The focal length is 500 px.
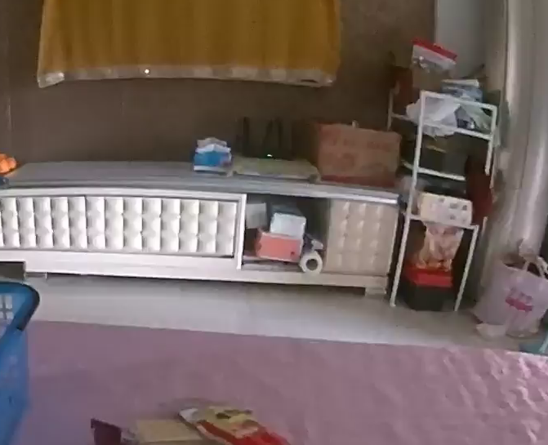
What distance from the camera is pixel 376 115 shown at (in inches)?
81.63

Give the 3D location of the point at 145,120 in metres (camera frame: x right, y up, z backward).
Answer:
(-0.496, 0.425, -1.963)

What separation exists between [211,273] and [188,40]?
2.966 ft

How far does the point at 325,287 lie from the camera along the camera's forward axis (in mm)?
1974

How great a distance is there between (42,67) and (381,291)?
1.572 meters

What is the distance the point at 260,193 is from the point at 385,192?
1.517ft

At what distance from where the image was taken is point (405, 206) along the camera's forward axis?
1832 mm

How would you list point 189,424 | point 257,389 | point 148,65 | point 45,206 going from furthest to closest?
1. point 148,65
2. point 45,206
3. point 257,389
4. point 189,424

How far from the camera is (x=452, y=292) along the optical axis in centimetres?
192.1

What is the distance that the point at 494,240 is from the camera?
186.3 centimetres

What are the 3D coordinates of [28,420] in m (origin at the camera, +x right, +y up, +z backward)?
(-0.245, -0.196, -0.431)

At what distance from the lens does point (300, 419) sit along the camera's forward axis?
0.507 metres

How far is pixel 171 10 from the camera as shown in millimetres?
1803

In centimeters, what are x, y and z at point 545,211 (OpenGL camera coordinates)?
(113.7, 11.0, -186.3)

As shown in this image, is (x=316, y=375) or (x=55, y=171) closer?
(x=316, y=375)

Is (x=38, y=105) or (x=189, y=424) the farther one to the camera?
(x=38, y=105)

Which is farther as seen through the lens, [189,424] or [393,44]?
[393,44]

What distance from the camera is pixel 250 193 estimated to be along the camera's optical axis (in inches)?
71.31

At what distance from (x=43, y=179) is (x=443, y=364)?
154.3 cm

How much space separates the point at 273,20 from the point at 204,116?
0.487 meters

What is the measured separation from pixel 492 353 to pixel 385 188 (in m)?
1.207

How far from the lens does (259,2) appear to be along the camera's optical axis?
72.33 inches

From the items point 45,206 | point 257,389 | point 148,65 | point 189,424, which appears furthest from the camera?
point 148,65
